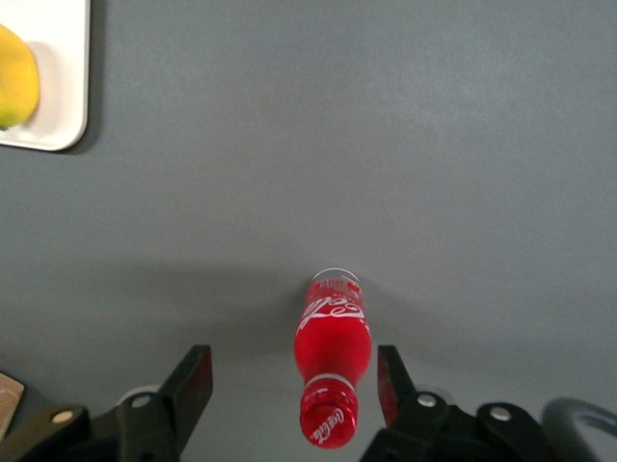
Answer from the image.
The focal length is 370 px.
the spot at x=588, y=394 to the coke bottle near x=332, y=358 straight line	30.4 cm
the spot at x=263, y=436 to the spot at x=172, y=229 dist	22.8 cm
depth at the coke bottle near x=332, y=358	19.9 cm
